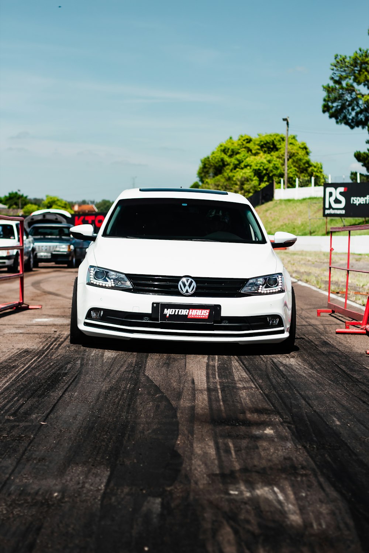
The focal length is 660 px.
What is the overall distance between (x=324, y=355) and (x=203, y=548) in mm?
4411

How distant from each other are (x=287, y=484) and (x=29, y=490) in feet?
3.95

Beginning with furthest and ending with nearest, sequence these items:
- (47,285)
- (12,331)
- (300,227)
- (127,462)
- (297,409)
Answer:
(300,227) > (47,285) > (12,331) > (297,409) > (127,462)

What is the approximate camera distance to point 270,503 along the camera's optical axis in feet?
9.56

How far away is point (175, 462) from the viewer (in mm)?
3426

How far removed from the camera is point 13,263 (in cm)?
1856

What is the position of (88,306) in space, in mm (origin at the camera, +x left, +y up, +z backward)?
(892, -276, -6164)

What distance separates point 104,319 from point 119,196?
86.2 inches

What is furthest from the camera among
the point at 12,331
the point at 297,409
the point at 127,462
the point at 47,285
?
the point at 47,285

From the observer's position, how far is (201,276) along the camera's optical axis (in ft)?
19.5

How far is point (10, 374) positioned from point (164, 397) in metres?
1.51

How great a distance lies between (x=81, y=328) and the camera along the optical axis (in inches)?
247

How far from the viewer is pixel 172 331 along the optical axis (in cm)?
595

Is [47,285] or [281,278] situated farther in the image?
[47,285]

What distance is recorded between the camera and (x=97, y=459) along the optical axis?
3.46 meters

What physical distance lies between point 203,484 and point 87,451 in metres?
0.78

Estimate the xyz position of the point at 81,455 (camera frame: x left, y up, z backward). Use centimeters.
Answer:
(55, -95, -353)

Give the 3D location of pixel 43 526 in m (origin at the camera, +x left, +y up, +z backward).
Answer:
(0.57, -1.01, -2.68)

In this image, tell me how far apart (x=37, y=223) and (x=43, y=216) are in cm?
345

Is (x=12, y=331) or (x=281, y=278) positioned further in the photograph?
(x=12, y=331)

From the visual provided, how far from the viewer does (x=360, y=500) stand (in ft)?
9.79

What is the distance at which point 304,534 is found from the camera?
264 cm

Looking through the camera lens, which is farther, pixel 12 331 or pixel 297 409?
pixel 12 331
